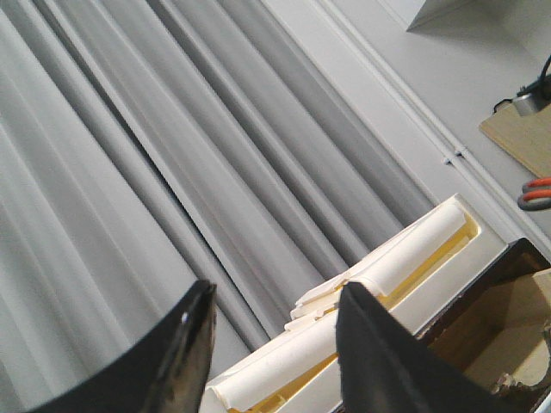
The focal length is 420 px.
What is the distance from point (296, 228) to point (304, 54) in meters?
0.563

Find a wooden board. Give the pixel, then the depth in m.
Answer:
(521, 138), 1.284 m

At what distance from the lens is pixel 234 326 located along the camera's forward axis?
2.836 ft

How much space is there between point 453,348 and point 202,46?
0.952 meters

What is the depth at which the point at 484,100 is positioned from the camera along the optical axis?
4.481 feet

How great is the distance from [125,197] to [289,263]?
375 millimetres

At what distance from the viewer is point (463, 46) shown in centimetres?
144.1

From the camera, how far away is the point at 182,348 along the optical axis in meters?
0.080

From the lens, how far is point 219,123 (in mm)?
1043

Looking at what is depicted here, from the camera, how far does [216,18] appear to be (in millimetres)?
1200

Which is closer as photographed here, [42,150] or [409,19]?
[42,150]

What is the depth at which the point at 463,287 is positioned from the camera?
1.320ft

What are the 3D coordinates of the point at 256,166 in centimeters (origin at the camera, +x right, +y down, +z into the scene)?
(-4.8, -5.5, 101.5)

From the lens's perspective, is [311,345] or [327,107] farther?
[327,107]

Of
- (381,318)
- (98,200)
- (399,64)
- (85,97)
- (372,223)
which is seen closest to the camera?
(381,318)

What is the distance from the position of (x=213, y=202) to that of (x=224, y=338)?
0.298 m

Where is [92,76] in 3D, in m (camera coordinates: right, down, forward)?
(-0.443, -0.273, 1.033)

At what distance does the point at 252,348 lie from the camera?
84.5cm
